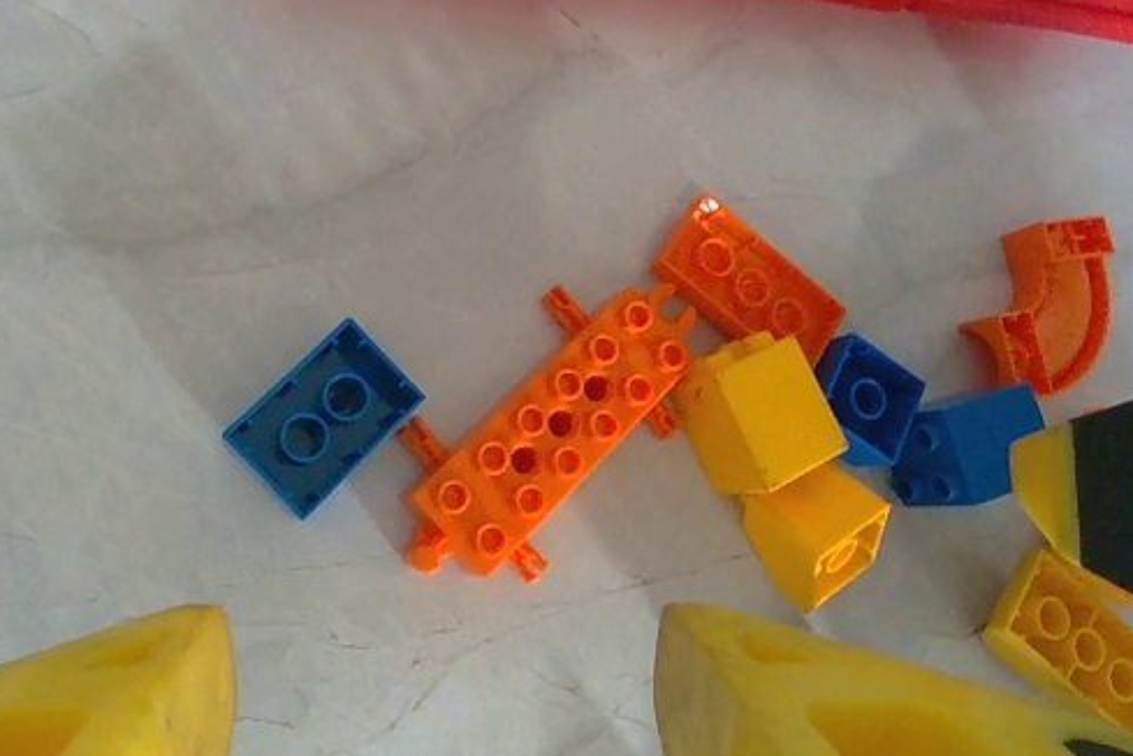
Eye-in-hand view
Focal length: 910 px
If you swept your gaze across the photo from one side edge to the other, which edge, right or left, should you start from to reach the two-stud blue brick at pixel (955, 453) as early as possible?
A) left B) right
B
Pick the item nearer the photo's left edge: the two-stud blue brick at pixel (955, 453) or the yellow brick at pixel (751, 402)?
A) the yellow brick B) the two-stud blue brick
A
